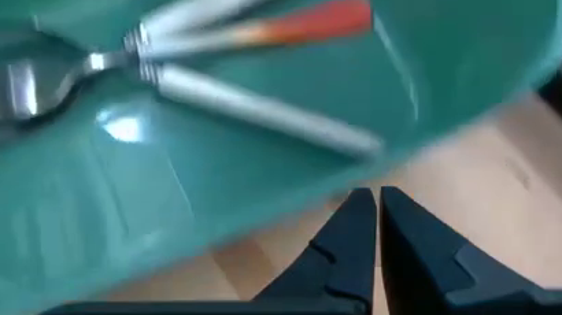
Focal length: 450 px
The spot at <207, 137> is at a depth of 17.2 cm.
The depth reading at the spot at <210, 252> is 16.1 cm.
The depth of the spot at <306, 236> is 16.1 cm.
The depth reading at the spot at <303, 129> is 15.9 cm.
